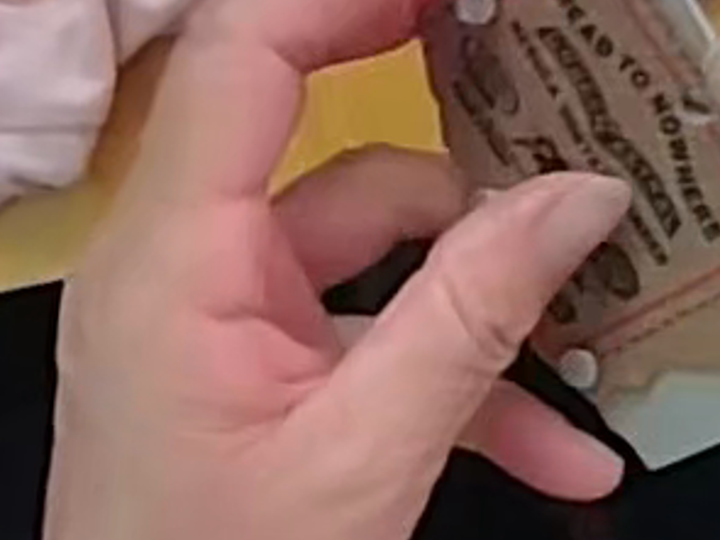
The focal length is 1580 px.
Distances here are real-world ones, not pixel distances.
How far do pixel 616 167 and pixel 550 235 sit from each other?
1.6 cm

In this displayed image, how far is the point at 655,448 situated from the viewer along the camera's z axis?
26.4 cm

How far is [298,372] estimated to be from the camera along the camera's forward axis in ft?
0.782

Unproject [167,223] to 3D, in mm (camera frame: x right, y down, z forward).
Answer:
(-28, -7, 230)

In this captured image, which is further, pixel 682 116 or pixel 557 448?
pixel 557 448

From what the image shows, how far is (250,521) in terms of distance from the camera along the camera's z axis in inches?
9.07

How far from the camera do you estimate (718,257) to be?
244mm

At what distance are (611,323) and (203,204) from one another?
0.239 feet

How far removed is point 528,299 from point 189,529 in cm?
6.1

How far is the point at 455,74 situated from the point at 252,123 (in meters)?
0.046

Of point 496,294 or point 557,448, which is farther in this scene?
point 557,448

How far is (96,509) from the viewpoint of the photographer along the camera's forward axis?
23.7 cm

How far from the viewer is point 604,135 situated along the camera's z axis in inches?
9.76

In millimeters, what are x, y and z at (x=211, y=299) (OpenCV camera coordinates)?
(-21, 4, 229)

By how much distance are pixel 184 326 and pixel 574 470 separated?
75 mm

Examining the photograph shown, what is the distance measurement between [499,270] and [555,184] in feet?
0.055

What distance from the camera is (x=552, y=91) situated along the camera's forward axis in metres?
0.251

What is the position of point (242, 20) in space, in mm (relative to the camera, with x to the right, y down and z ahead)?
(-17, -36, 227)

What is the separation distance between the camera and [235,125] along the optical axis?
0.747 feet

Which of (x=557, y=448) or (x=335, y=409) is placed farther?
(x=557, y=448)

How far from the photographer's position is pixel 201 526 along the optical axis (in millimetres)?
229
